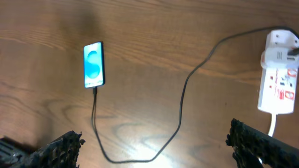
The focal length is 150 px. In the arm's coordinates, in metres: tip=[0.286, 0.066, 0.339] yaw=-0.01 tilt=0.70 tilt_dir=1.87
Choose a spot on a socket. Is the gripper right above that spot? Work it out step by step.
Socket: at (280, 74)
Spot straight below the gripper: (179, 123)
Error right in the picture ≈ 0.243 m
Error up in the picture ≈ 0.115 m
Picture right, in the arm's axes = (cos(yaw), sin(yaw)) = (cos(-0.01), sin(-0.01)) = (1.000, -0.010)
Picture up, in the arm's axes = (-sin(yaw), cos(yaw)) = (0.010, 1.000)
Move = error right × picture right + error up × picture up = 0.243 × (1.000, -0.010) + 0.115 × (0.010, 1.000) = (0.244, 0.113) m
Target = tip + move = (0.286, 0.066) + (0.244, 0.113) = (0.530, 0.179) m
Length of the move = √(0.244² + 0.113²) = 0.269 m
Lined up (within 0.02 m)? 0.269 ≥ 0.02, so no
